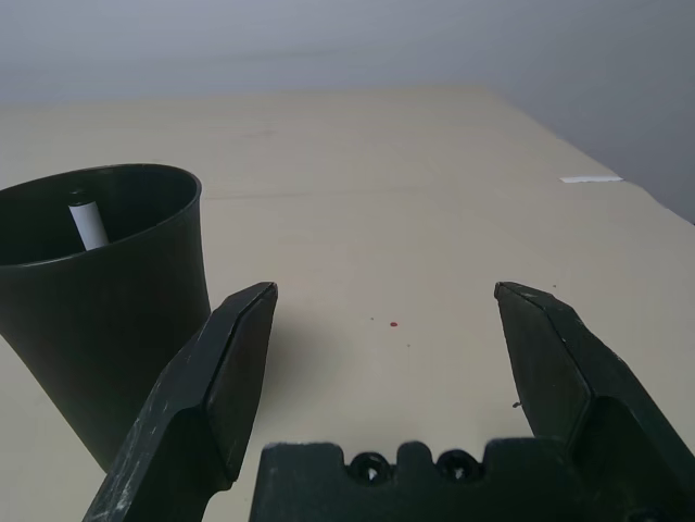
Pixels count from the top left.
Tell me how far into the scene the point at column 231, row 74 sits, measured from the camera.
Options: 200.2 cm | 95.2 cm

95.2 cm

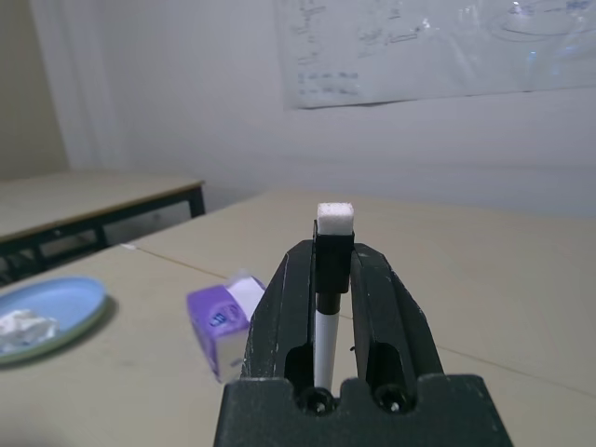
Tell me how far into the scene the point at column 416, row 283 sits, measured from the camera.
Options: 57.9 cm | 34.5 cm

57.9 cm

